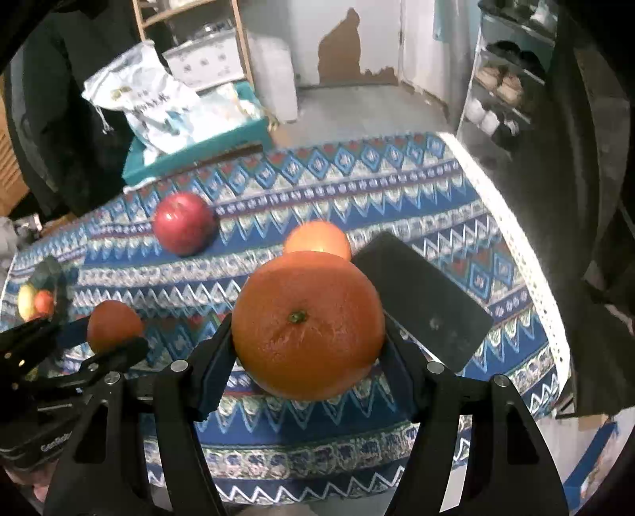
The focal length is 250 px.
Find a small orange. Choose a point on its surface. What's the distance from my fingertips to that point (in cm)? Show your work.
Where the fingertips would meet: pixel (309, 324), depth ≈ 12.9 cm
Small orange: pixel (316, 235), depth ≈ 21.2 cm
Forward = object depth - fingertip depth = 21.2 - 12.9 = 8.3 cm
Right of the fingertips ≈ 0.7 cm
Down from the fingertips ≈ -5.5 cm
Straight-line distance = sqrt(forward^2 + right^2 + down^2) = sqrt(8.3^2 + 0.7^2 + (-5.5)^2) = 10.0 cm
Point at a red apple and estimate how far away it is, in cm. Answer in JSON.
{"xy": [183, 224], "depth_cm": 23.2}
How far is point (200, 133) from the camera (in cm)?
45.8
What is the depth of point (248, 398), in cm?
18.4
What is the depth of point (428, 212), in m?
0.27
